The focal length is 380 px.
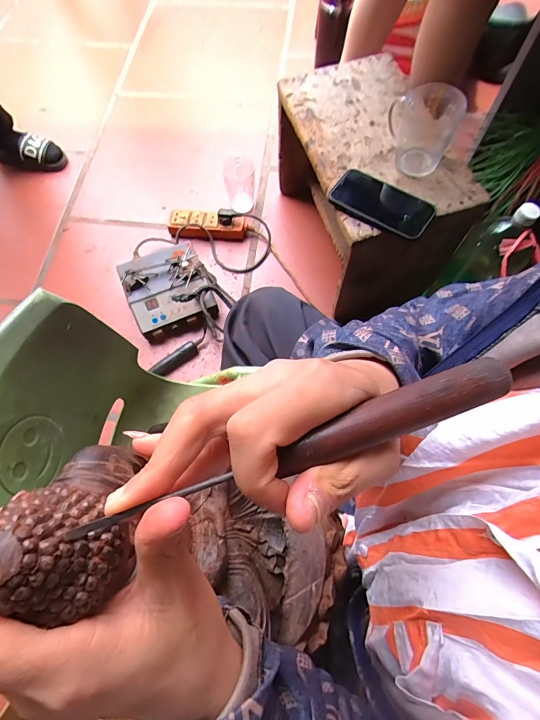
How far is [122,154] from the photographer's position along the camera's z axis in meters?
1.05

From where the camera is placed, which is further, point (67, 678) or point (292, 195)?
point (292, 195)

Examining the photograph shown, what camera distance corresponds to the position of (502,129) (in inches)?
28.43

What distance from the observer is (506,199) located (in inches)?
29.26

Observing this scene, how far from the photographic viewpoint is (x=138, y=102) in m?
1.12

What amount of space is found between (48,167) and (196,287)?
0.59 m

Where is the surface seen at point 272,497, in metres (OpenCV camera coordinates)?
(0.001, 0.050, 0.136)

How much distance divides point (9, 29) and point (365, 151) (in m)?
1.31

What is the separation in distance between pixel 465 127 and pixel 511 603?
2.723ft

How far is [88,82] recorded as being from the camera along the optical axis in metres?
1.10

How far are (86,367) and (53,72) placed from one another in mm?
1150

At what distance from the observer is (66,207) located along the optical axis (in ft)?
3.19

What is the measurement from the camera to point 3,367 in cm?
31.3

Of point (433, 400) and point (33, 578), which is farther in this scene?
point (433, 400)

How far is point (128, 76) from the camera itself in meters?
1.15

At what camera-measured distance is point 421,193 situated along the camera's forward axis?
602 millimetres

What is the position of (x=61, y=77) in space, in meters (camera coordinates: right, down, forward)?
(-0.599, -0.813, 1.080)

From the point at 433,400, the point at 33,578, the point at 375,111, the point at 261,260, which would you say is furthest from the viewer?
the point at 261,260

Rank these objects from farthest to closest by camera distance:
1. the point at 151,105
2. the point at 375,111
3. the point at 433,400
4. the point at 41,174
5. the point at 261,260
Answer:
1. the point at 151,105
2. the point at 41,174
3. the point at 261,260
4. the point at 375,111
5. the point at 433,400

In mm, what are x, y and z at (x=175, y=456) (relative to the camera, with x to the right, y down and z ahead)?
(-36, 37, 142)

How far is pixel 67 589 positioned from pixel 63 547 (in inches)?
0.60

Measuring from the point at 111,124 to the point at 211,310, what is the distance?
0.70 metres
